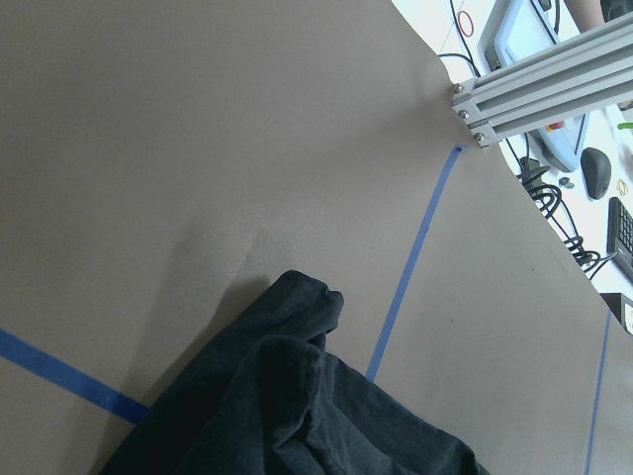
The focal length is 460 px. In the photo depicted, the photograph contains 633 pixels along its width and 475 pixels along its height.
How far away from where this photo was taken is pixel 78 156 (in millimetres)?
242

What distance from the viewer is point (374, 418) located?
0.34m

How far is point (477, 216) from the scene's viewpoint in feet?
1.56

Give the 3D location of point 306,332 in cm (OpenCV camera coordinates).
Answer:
(-0.6, 5.5, 27.5)

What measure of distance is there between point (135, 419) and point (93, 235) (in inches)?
3.92

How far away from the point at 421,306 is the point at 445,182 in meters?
0.13

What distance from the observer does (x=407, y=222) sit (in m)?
0.41

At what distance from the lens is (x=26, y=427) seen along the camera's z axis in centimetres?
21.2

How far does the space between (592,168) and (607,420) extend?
522 millimetres

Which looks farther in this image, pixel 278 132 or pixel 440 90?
pixel 440 90

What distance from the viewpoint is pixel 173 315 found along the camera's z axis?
0.26 metres

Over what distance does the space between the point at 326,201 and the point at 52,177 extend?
182mm

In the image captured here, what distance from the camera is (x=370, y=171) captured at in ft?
1.25

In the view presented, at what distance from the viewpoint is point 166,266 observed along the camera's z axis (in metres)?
0.26

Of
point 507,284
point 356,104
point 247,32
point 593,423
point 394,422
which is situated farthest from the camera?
point 593,423

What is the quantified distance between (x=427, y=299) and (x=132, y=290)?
255 mm

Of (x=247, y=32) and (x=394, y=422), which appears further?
(x=394, y=422)

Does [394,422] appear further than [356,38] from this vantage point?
No

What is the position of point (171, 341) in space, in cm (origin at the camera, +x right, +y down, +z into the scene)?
(-8.2, 5.7, 25.9)

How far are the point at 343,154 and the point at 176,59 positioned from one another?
142 millimetres

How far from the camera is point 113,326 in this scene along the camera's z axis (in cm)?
24.1

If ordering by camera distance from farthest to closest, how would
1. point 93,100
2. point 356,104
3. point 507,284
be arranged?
1. point 507,284
2. point 356,104
3. point 93,100

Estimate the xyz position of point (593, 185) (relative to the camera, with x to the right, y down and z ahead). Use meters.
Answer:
(0.561, -0.111, 0.930)
